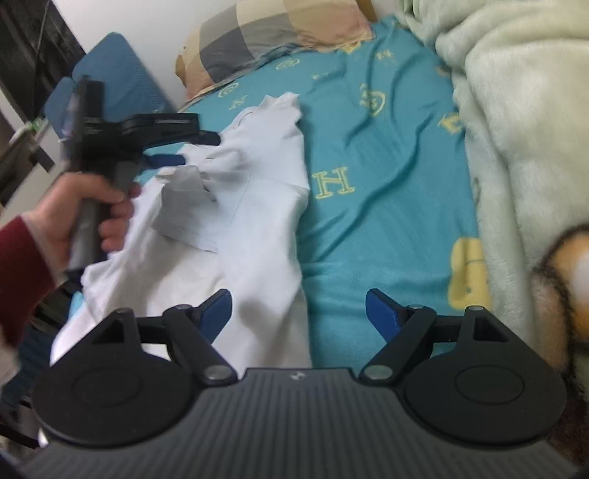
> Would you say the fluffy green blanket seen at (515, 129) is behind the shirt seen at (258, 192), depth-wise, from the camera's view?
No
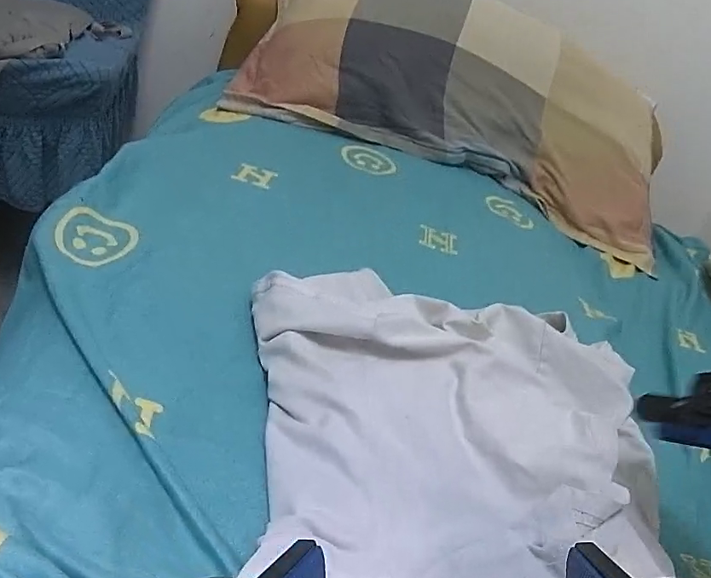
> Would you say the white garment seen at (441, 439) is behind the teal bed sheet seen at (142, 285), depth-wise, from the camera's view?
No
